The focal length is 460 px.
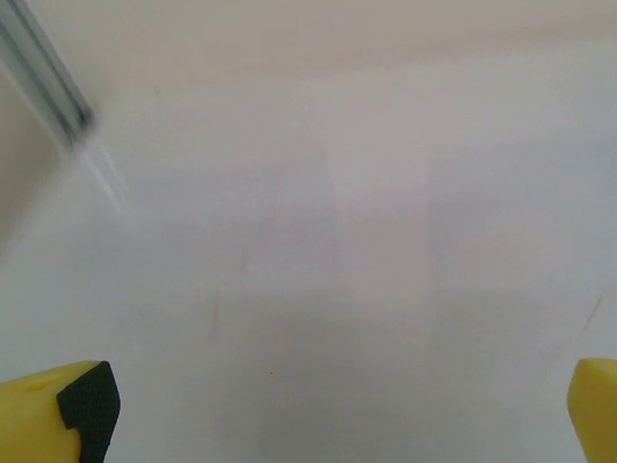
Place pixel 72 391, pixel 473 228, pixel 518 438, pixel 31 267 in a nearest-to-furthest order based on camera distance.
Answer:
pixel 72 391
pixel 518 438
pixel 473 228
pixel 31 267

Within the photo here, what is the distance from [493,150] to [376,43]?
18.2 cm

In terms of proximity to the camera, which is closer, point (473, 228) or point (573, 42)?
point (473, 228)

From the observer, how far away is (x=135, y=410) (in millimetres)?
248

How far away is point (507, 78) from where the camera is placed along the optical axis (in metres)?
0.389

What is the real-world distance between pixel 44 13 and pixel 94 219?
0.238 meters

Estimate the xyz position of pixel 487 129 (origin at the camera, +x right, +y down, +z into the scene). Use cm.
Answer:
(14.1, -8.0, 34.7)

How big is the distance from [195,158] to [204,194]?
5.2 cm

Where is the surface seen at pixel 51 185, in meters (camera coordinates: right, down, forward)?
(-0.226, -0.041, 0.410)

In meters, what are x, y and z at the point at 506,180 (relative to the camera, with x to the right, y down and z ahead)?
(0.137, -0.035, 0.307)

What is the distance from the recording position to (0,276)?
0.340m

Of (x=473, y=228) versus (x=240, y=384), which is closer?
(x=240, y=384)

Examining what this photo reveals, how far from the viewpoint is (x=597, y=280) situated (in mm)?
243

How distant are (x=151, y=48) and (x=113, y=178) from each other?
156mm

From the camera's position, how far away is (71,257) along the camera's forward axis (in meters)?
0.340

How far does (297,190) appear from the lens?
1.120 ft

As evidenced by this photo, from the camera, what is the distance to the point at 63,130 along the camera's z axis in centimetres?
50.8

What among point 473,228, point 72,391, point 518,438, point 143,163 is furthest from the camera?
point 143,163

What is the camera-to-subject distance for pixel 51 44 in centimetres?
47.0

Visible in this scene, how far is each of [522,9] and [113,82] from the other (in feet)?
1.392

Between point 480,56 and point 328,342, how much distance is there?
0.325 meters

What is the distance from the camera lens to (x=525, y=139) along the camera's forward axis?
0.330 m
